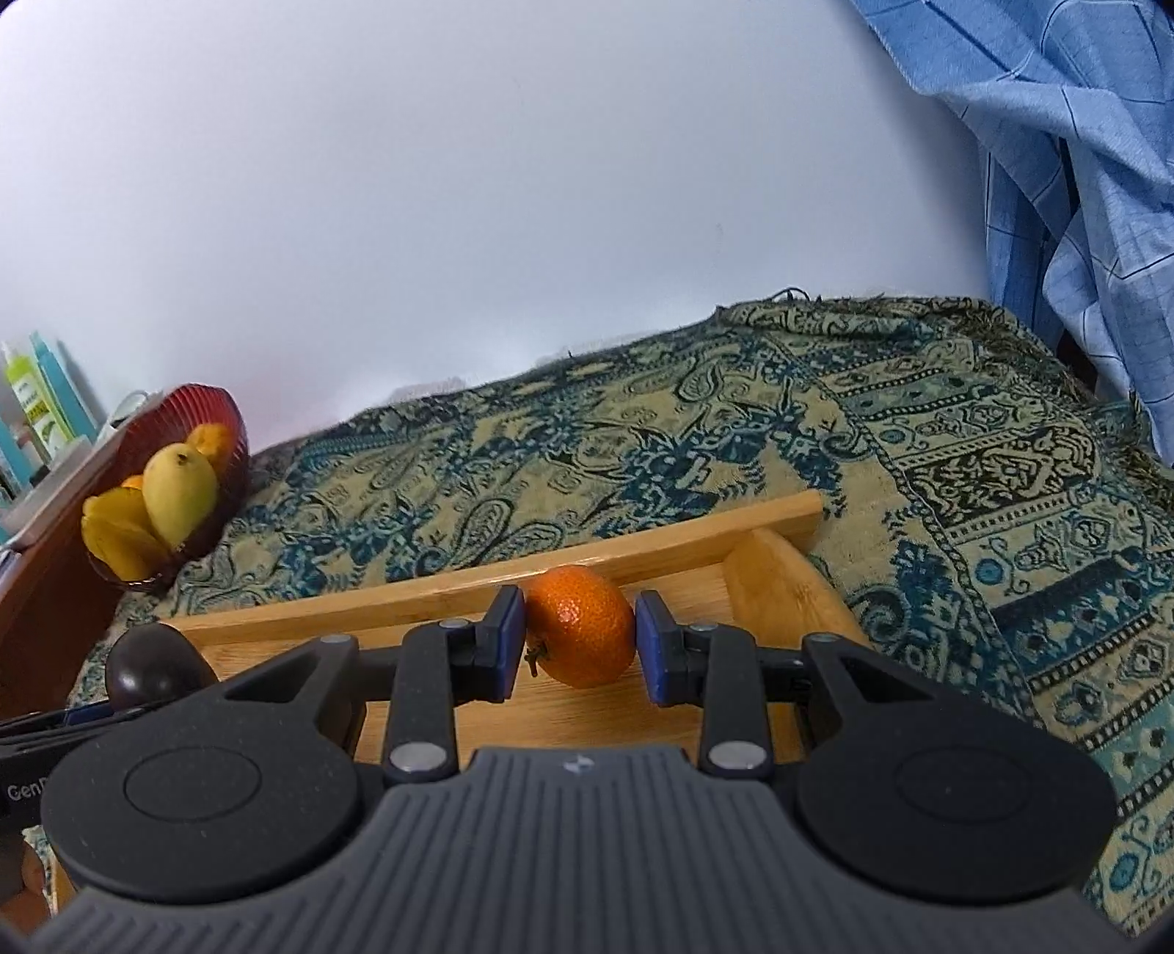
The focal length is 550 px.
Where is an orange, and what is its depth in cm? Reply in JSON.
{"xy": [580, 627], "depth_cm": 13.6}
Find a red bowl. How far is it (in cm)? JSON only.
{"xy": [189, 405], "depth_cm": 45.2}
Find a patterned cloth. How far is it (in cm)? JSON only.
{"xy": [996, 538], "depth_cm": 17.7}
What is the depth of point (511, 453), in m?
0.35
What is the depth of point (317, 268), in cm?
49.4
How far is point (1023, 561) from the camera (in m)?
0.17
